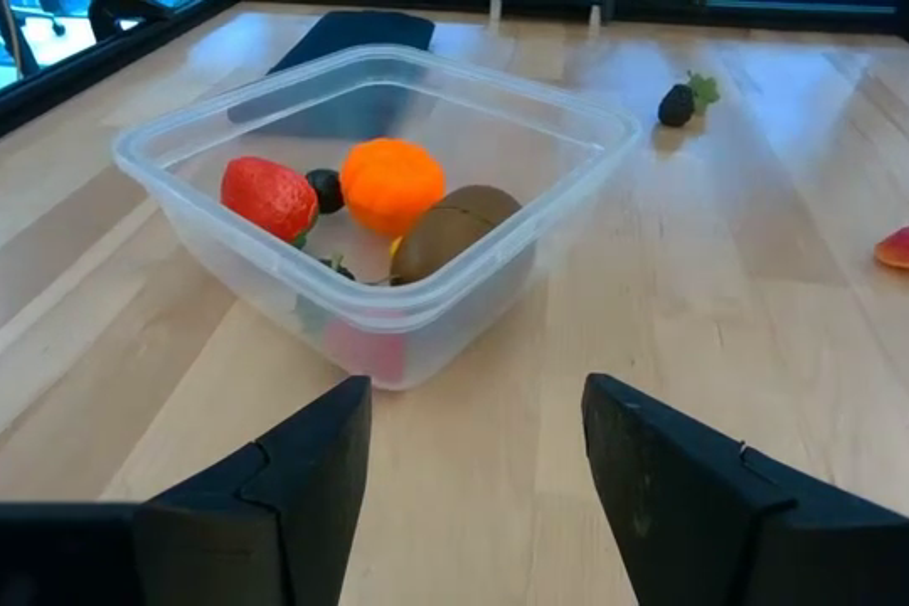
**In the gripper's own frame, where vertically is the orange ball at (393, 180) compared with the gripper's line of pointing, in m? Format: JSON Use signs: + is down.**
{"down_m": -0.024}

**In the gripper's own frame, where vertically is the strawberry at (270, 196) compared with the gripper's line of pointing, in m? Format: JSON Positive means down.**
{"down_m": -0.021}

**Looking at the image, is the orange ball at (393, 180) situated on the gripper's left or right? Format: JSON**
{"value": "left"}

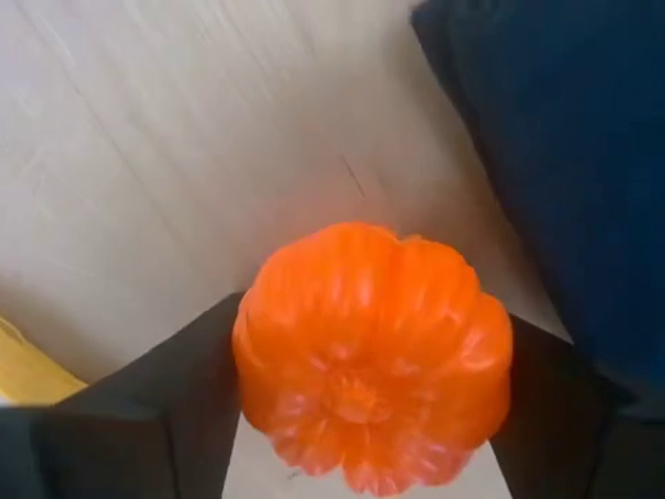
**In the gripper's own frame, where vertically is the flat dark blue rectangle compared with the gripper's line of pointing, in m? Format: JSON Count down as positive.**
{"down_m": -0.038}

**Looking at the image, is the flat dark blue rectangle situated on the gripper's left or right? Format: JSON**
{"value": "right"}

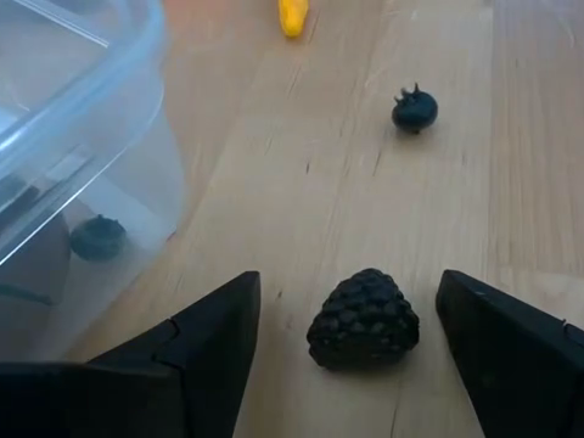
**In the gripper's own frame, where vertically is the small dark blueberry compared with the gripper's line of pointing, in m? Format: JSON Count down as positive.**
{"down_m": -0.046}

**Looking at the image, is the small dark blueberry situated on the gripper's left or right? Format: JSON**
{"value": "right"}

